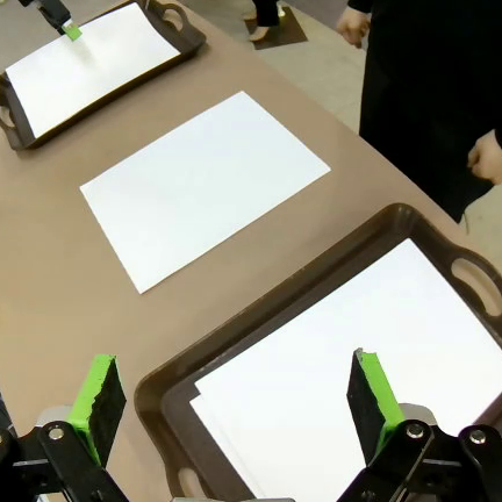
<question>Tell me the distance between the camera and the dark tray @ (183,443). (in cm) Roughly is fine.</question>
<answer>40 cm</answer>
<question>Tell me how long the sheet @ (173,200) is, end to end. (in cm) Roughly is fine.</question>
<answer>29 cm</answer>
<question>How far away from the viewer does the sheet @ (173,200) sit? (in cm) Roughly is fine.</question>
<answer>56 cm</answer>
